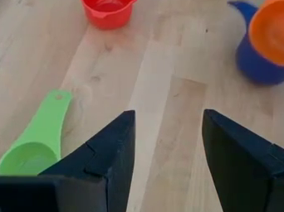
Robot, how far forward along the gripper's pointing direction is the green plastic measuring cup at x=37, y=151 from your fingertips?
15.3 cm

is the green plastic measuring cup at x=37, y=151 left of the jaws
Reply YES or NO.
YES

